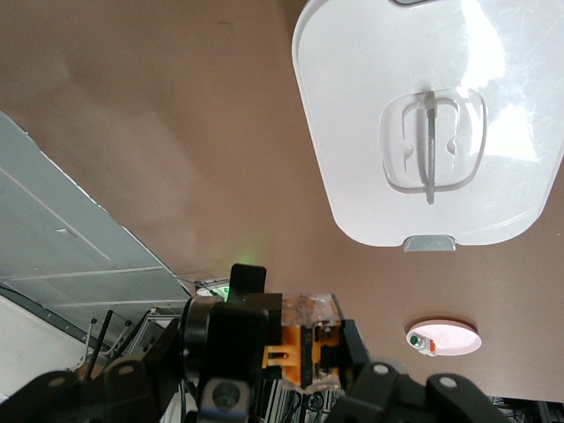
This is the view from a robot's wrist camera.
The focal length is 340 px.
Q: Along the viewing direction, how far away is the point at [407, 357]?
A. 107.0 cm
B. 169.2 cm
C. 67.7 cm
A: A
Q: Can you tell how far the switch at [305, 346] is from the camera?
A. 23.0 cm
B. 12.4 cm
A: B
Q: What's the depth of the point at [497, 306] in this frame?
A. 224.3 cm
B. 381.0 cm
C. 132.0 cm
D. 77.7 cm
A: D
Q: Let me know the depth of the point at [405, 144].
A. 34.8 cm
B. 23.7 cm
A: A
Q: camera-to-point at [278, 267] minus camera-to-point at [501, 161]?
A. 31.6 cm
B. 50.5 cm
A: B
